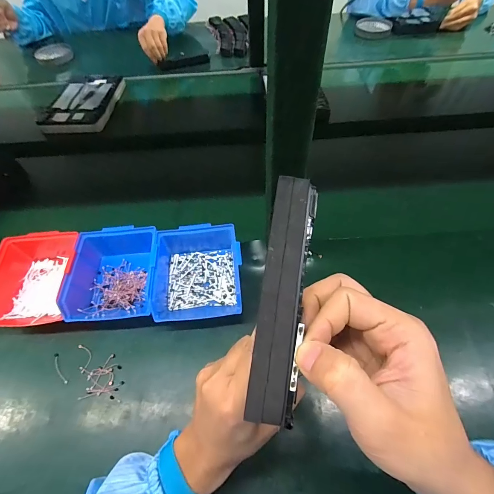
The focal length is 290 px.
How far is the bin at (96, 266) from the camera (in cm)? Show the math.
Opposite edges: (62, 283), (151, 283)
Real span ≈ 13.6 cm
Span in pixels = 151 - 62 = 89 px
Distance from the camera = focal length * real span / span in pixels = 290 * 13.6 / 89 = 44.3 cm
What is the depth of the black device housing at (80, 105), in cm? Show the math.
Opposite edges: (37, 126), (124, 79)
Real span ≈ 26.6 cm
Span in pixels = sqrt((124 - 37)^2 + (126 - 79)^2) = 99 px
Distance from the camera = focal length * real span / span in pixels = 290 * 26.6 / 99 = 77.9 cm
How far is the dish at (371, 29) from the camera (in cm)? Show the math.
Opposite edges: (354, 28), (392, 28)
Real span ≈ 12.7 cm
Span in pixels = 392 - 354 = 38 px
Distance from the camera = focal length * real span / span in pixels = 290 * 12.7 / 38 = 96.9 cm
